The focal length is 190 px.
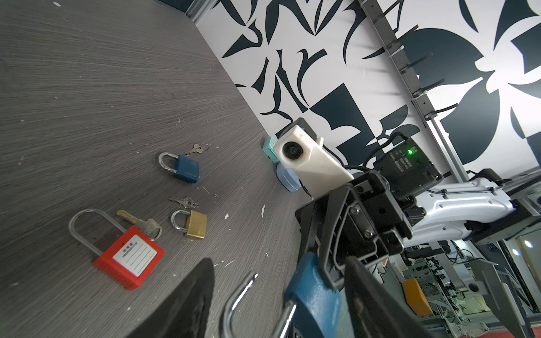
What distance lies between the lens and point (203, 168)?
0.352 meters

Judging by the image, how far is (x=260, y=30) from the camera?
634 millimetres

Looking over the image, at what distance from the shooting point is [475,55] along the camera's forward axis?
1.691 feet

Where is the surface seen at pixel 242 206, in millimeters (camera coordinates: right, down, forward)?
(-72, 85, 388)

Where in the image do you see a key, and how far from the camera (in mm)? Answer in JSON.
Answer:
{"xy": [140, 224], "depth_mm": 226}

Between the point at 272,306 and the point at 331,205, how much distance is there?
261 mm

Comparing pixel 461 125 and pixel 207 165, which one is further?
pixel 461 125

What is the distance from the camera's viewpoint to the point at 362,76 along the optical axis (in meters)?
0.603

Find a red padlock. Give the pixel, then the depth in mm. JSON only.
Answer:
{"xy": [129, 257], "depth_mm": 189}

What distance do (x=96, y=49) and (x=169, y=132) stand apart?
0.150 meters

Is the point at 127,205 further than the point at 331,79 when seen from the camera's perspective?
No

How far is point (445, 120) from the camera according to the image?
579 mm

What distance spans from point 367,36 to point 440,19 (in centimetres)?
18.1

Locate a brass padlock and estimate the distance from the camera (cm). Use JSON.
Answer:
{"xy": [195, 224], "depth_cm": 27.5}

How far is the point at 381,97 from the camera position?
608 mm

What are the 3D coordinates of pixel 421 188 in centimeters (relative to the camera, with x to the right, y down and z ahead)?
(16.2, 2.9, 21.2)

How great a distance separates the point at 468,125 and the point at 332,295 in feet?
2.382

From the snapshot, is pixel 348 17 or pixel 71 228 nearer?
pixel 71 228

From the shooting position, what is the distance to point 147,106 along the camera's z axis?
0.317 meters

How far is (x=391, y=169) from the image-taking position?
230 millimetres
